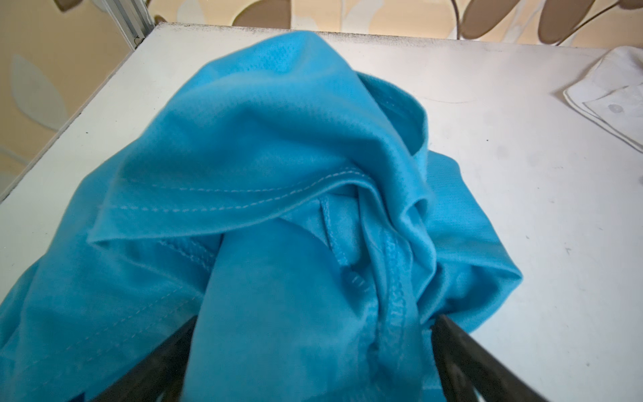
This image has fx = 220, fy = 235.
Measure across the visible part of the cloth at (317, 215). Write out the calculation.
Actual span: about 22.6 cm
Edges: (62, 217), (484, 215)
Span in the image = sqrt((484 - 62)^2 + (217 - 215)^2) = 422 px
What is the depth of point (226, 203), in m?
0.078
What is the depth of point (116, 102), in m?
0.240
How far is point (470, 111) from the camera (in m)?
0.252
